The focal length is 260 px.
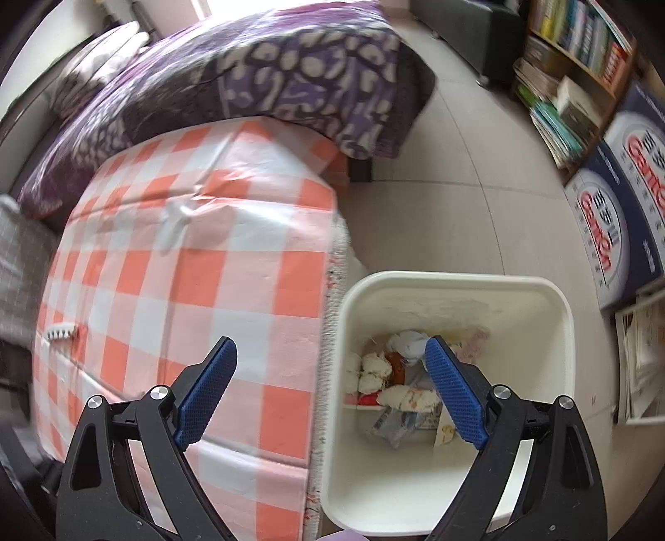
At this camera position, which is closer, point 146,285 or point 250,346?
point 250,346

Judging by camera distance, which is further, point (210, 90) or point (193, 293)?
point (210, 90)

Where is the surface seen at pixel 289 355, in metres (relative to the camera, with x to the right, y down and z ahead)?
(-0.033, 0.064, 0.188)

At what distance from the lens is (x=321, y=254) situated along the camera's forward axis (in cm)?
21.6

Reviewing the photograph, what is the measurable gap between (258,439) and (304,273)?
0.143m

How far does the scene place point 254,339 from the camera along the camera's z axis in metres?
0.196

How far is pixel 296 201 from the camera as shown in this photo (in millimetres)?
263

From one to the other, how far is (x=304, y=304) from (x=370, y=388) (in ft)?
0.692

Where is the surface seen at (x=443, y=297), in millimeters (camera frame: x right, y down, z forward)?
(102, 24, 220)

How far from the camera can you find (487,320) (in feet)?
0.895

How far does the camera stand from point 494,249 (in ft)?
1.553

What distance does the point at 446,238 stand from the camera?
19.51 inches

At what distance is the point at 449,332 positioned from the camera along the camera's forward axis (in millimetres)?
340

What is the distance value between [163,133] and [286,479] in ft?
1.829

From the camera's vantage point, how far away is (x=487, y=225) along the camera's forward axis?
495mm

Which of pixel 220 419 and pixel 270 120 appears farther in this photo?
pixel 270 120

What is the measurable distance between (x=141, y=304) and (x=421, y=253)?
475 millimetres

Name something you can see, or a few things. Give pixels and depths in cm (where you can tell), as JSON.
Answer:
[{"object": "purple patterned blanket", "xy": [270, 83], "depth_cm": 30.7}, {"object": "tiled floor", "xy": [449, 187], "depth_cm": 54.3}, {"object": "bookshelf", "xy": [573, 75]}, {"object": "white trash bin", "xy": [457, 286], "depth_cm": 19.6}, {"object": "small white comb-like scrap", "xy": [61, 331]}]
